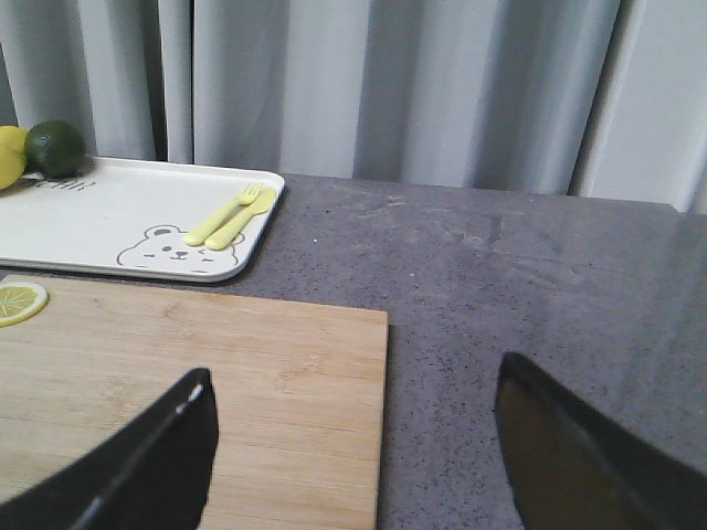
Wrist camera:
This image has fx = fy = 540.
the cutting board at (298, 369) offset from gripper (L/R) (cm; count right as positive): -4.1
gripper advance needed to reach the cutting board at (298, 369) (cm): 23.2
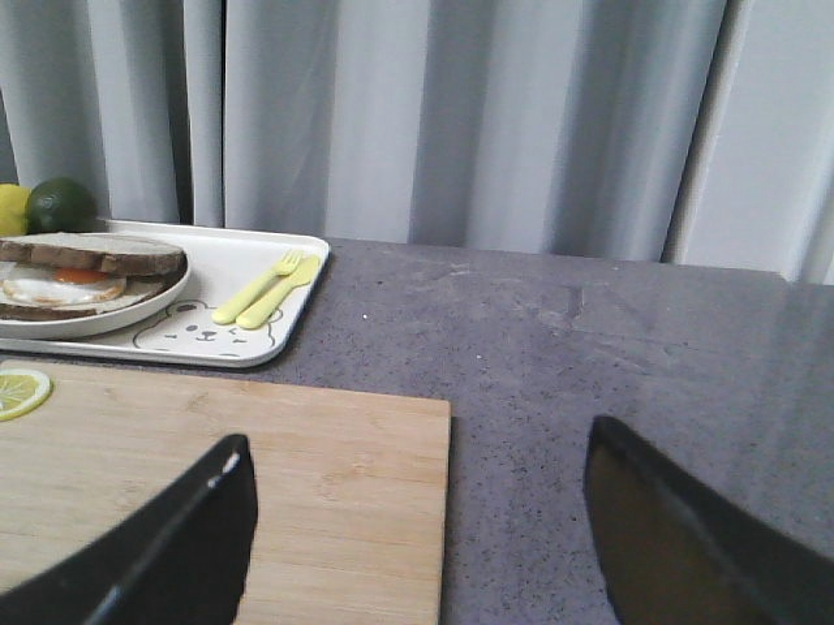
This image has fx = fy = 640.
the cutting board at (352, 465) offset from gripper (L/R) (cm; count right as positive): -4.2
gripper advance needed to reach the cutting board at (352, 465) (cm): 23.2
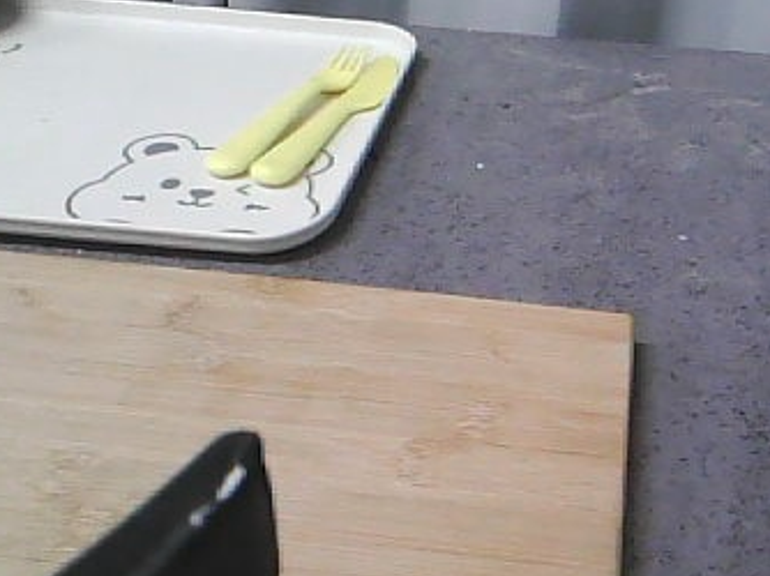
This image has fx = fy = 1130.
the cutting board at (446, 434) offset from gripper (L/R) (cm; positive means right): -4.1
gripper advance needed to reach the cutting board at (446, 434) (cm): 23.2
